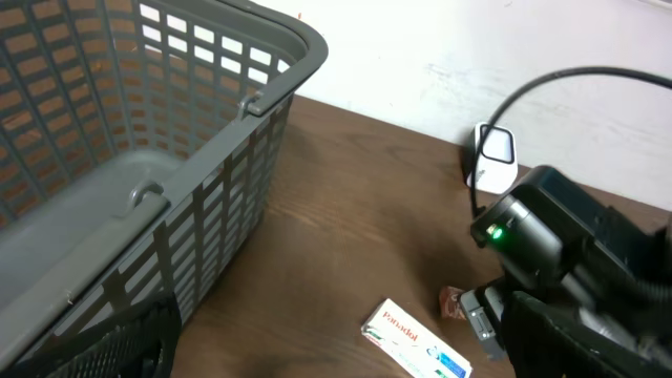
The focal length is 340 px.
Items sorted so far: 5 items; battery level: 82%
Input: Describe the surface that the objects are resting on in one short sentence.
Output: The objects are on a brown, wood-look surface.
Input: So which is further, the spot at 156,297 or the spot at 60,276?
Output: The spot at 60,276 is the more distant one.
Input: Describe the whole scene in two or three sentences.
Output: A large grey plastic basket with slotted sides stands on the left of a brown surface, in front of a white wall. To the right, a white Panadol box lies flat near a black device with a cable and a green light, and a small white object with a dark panel is close to the wall. Dark gripper parts show at the lower edges of the view.
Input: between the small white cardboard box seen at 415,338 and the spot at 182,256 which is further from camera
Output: The small white cardboard box seen at 415,338 is deeper.
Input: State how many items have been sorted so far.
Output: 5 items
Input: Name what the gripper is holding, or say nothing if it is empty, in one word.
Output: Nothing
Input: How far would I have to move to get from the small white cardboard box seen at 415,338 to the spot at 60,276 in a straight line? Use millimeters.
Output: Roughly 368 mm in a straight line.
